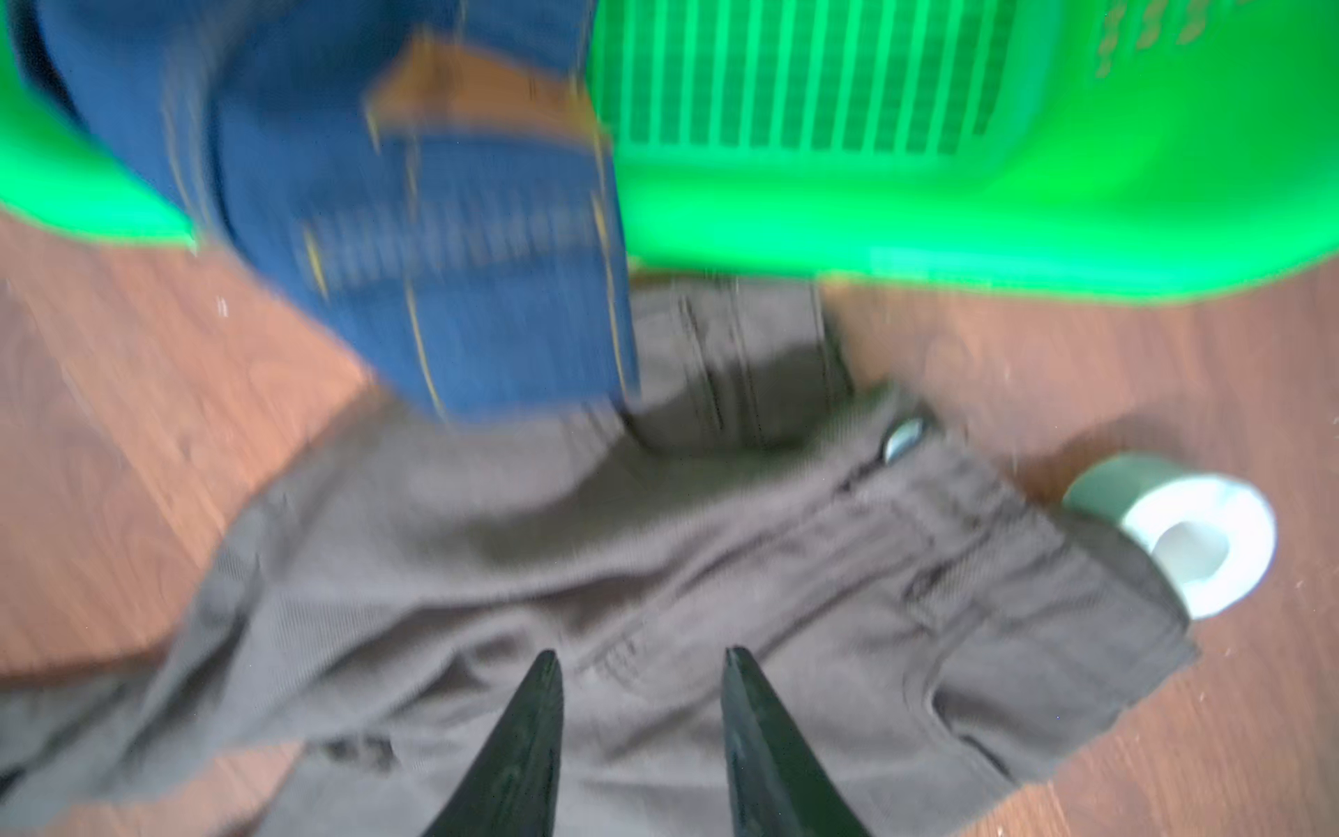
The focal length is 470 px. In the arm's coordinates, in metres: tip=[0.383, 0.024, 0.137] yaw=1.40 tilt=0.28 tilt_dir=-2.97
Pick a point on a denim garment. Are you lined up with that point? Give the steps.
Denim garment: at (443, 242)
Where the gripper would land: (679, 497)
Gap right in the image: about -0.040 m
Gap up in the image: about 0.080 m
Image right, in the arm's axes = (cos(yaw), sin(yaw)) = (cos(1.40), sin(1.40)) = (0.170, 0.985)
Image up, in the arm's axes = (-sin(yaw), cos(yaw)) = (-0.985, 0.170)
Move = gap right * image right + gap up * image up = -0.040 * (0.170, 0.985) + 0.080 * (-0.985, 0.170) = (-0.086, -0.026) m
Target = tip + move = (0.383, 0.024) + (-0.086, -0.026) = (0.297, -0.002) m
Length of the move = sqrt((-0.086)^2 + (-0.026)^2) = 0.090 m
Lined up (within 0.02 m)? 0.090 >= 0.02, so no
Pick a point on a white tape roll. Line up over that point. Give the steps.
White tape roll: at (1197, 518)
Where the gripper would land: (679, 497)
Gap right in the image: about 0.193 m
Gap up in the image: about 0.000 m
Image right, in the arm's axes = (cos(yaw), sin(yaw)) = (cos(1.40), sin(1.40)) = (0.170, 0.985)
Image up, in the arm's axes = (-sin(yaw), cos(yaw)) = (-0.985, 0.170)
Move = gap right * image right + gap up * image up = 0.193 * (0.170, 0.985) + 0.000 * (-0.985, 0.170) = (0.033, 0.190) m
Target = tip + move = (0.383, 0.024) + (0.033, 0.190) = (0.416, 0.214) m
Length of the move = sqrt(0.033^2 + 0.190^2) = 0.193 m
Lined up to begin with (within 0.02 m)? 0.193 >= 0.02, so no
